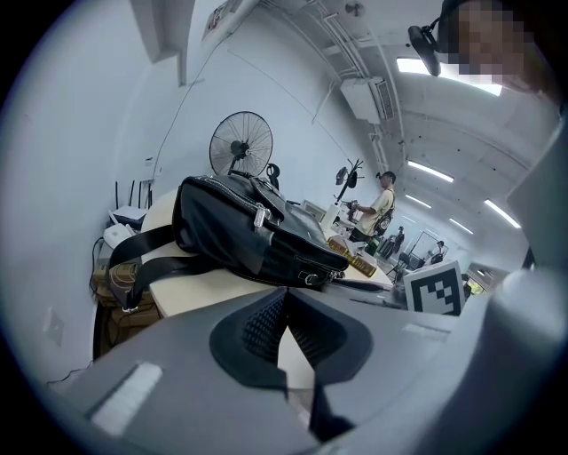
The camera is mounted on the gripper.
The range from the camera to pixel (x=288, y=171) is 2.04 m.
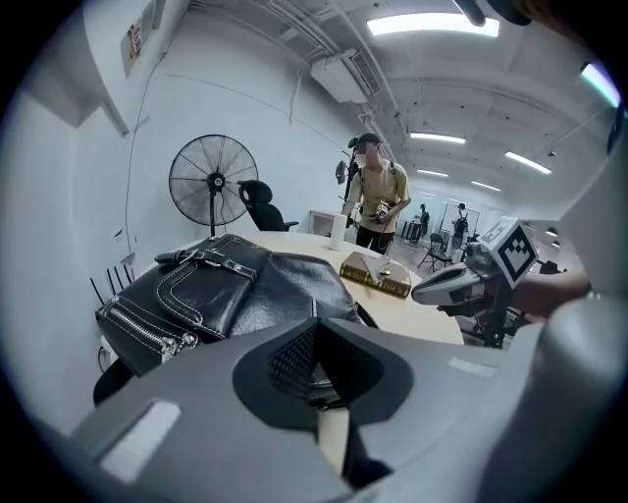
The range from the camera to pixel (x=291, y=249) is 0.65 m.
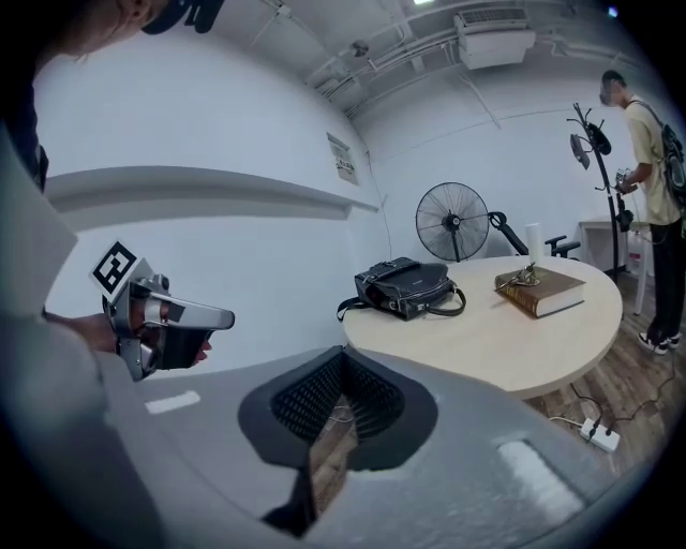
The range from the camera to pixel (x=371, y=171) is 2.00 m.
